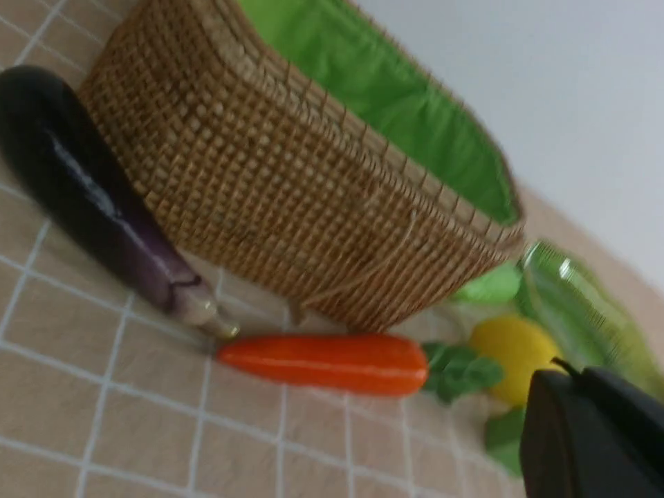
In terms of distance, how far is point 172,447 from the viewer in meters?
0.29

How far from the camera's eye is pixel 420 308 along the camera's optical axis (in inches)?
14.99

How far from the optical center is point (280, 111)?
0.28 meters

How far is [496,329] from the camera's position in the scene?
0.47 metres

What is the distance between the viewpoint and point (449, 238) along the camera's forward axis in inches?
13.31

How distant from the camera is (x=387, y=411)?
417 millimetres

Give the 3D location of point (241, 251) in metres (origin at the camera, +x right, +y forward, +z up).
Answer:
(-0.050, 0.340, -0.001)

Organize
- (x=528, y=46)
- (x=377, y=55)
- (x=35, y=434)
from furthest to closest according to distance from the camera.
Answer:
(x=528, y=46), (x=377, y=55), (x=35, y=434)

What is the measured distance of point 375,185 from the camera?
1.023ft

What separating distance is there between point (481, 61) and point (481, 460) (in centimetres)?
49.9

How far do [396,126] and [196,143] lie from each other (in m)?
0.20

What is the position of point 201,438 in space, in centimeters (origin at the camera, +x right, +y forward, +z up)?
(-6.4, 30.4, -9.2)

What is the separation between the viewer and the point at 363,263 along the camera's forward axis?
34.9 cm

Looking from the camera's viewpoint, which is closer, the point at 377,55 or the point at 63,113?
the point at 63,113

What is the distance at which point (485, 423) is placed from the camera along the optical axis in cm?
46.6

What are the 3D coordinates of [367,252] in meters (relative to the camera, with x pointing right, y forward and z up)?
(0.020, 0.342, -0.002)

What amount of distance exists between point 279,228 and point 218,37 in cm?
10.0

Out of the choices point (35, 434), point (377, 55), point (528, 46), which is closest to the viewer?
point (35, 434)

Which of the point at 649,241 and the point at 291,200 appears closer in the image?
the point at 291,200

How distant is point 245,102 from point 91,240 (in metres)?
0.10

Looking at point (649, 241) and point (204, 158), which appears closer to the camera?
point (204, 158)

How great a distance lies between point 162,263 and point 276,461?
0.12 meters

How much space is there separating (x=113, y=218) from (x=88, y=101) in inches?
3.37
